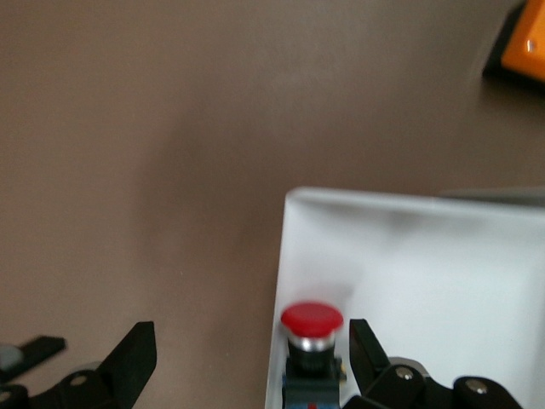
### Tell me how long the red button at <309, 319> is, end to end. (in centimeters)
4.2

